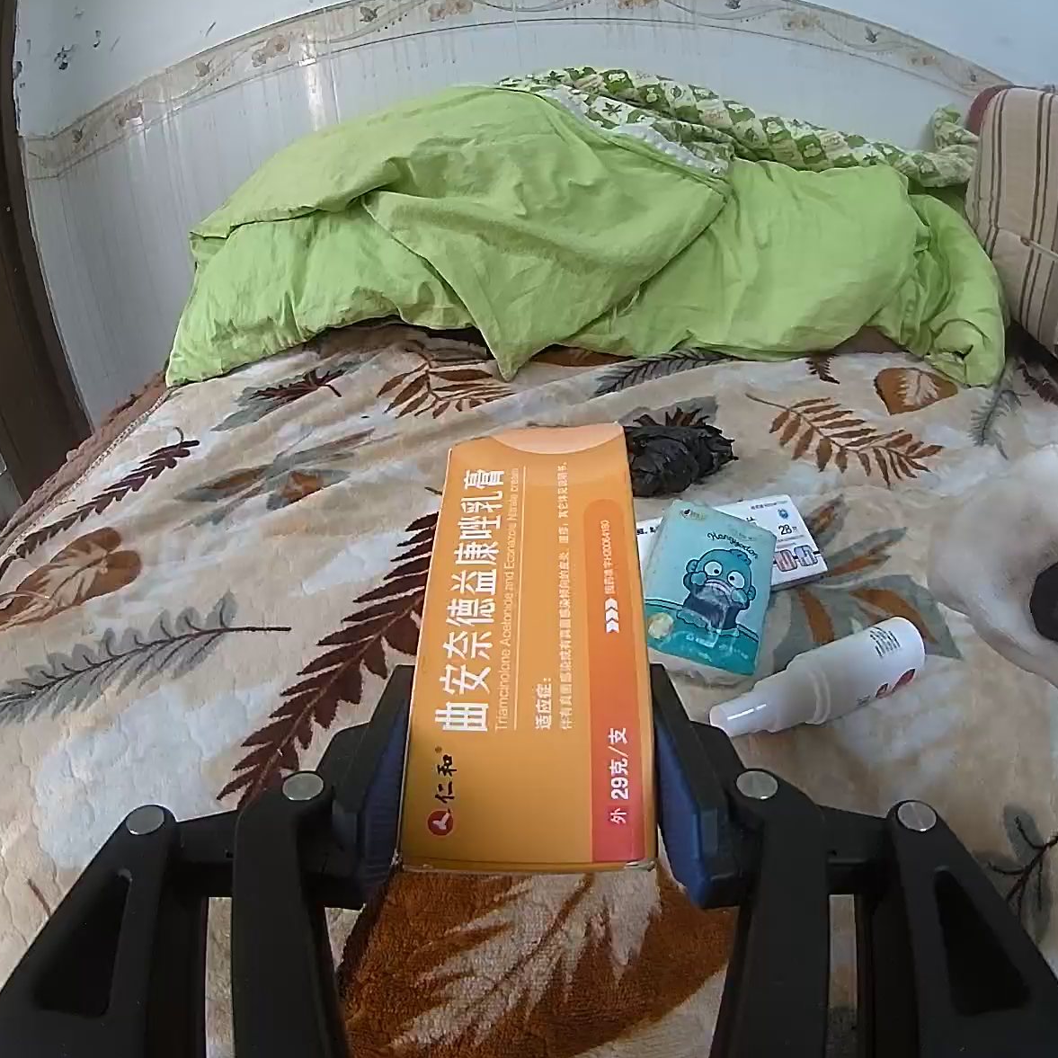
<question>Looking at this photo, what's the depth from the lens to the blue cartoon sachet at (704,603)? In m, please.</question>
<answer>0.217 meters.</answer>
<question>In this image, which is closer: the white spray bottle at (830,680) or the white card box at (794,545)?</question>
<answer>The white spray bottle.</answer>
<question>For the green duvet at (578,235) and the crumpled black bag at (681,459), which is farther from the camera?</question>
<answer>The green duvet.</answer>
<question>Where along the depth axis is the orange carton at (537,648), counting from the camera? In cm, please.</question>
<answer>10.5 centimeters.</answer>
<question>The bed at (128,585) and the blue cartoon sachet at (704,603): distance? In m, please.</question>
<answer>0.338 meters.</answer>
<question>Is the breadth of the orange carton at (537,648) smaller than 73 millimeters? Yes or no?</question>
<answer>Yes.</answer>
